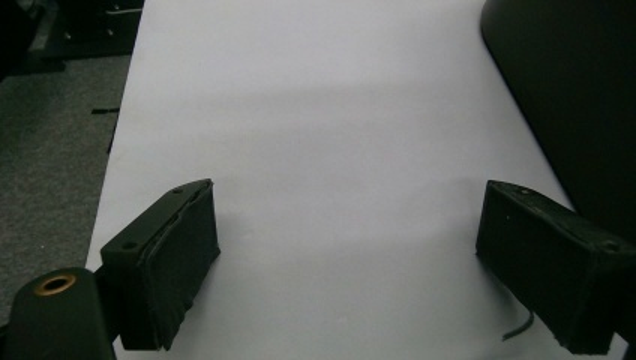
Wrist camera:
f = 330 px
camera-to-spot at pixel column 44, row 116 distance: 1006 millimetres
depth at the spot at pixel column 252, row 15: 209 millimetres
range to the spot at pixel column 509, row 71: 182 millimetres
